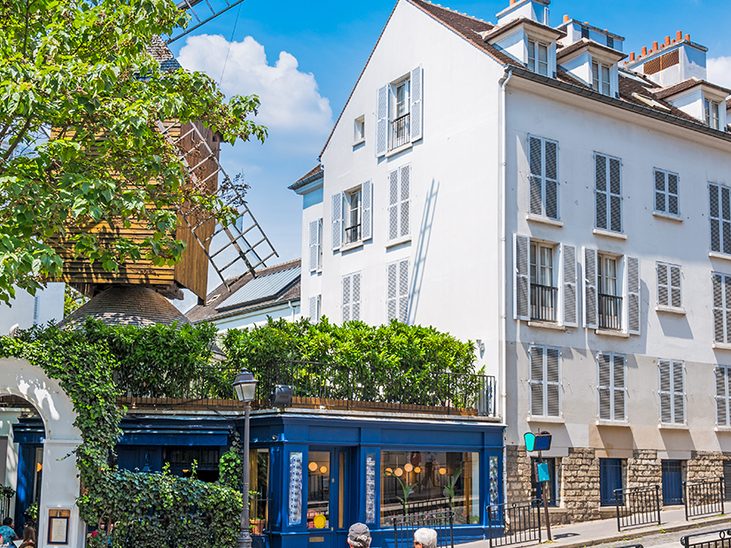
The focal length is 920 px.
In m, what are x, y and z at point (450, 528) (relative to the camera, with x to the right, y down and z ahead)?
(1.82, 5.46, 19.48)

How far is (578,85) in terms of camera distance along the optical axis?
26822mm

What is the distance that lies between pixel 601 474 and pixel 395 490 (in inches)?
290

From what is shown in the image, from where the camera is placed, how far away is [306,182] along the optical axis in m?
34.0

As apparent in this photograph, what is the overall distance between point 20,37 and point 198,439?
865cm

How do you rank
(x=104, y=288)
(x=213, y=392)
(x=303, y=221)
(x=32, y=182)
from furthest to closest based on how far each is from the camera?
1. (x=303, y=221)
2. (x=104, y=288)
3. (x=213, y=392)
4. (x=32, y=182)

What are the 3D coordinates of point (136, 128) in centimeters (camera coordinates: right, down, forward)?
(-363, -229, 1468)

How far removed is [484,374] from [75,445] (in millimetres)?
11312

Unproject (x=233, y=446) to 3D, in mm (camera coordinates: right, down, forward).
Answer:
(-2836, 3713, 19490)

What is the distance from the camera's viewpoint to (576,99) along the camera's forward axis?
26.4 m

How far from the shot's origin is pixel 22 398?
16.6m

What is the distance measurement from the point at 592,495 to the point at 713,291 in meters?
7.73

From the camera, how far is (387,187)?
28594 millimetres

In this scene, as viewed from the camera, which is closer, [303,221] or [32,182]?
[32,182]

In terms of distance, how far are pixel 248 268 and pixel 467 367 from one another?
9.32 m

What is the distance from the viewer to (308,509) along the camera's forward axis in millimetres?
19287

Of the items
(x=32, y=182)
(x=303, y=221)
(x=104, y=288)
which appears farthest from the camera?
(x=303, y=221)

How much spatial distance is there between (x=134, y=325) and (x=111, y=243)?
3.67m

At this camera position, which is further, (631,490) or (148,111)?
(631,490)

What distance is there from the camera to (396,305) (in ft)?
90.2

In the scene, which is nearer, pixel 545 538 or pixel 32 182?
pixel 32 182

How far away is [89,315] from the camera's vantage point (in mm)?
22544

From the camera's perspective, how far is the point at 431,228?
2666 cm
